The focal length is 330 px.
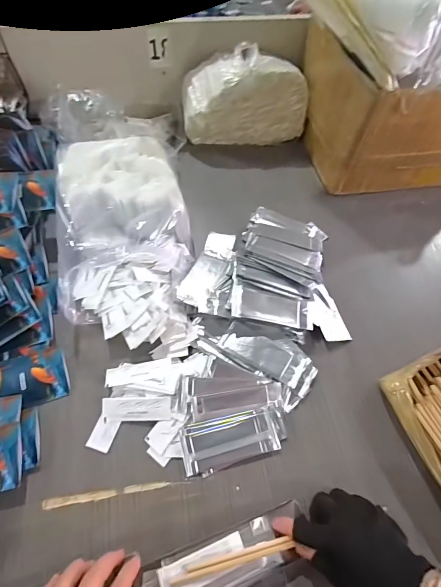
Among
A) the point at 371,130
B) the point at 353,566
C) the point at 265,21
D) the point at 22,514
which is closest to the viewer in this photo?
the point at 353,566

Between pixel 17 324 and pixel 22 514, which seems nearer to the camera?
pixel 22 514

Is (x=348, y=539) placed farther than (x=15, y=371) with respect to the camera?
No

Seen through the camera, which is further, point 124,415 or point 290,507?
point 124,415

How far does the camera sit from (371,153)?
61.1 cm

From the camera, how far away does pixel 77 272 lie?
53.3 cm

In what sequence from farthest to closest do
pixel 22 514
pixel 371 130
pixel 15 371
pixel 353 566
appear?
pixel 371 130
pixel 15 371
pixel 22 514
pixel 353 566

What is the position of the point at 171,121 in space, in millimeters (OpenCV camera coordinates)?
(-113, -398, 770)

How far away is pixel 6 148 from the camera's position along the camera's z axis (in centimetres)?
56.7

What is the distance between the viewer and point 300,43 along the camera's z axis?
695mm

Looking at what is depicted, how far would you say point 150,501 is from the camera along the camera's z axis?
1.321 ft

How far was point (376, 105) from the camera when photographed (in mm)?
538

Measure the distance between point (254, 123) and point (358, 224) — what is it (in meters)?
0.33

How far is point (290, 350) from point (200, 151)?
0.52 metres

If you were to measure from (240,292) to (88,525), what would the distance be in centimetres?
34.6

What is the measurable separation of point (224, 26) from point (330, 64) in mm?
228

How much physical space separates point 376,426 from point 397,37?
1.905ft

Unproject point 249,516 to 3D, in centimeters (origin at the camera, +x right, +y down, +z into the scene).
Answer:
(3.5, 26.9, 40.1)

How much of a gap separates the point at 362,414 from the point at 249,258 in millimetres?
285

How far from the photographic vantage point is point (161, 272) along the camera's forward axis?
0.53 meters

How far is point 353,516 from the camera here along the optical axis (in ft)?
1.20

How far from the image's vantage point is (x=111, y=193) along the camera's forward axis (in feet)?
1.77

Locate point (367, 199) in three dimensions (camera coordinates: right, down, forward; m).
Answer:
(0.300, -0.191, 0.678)
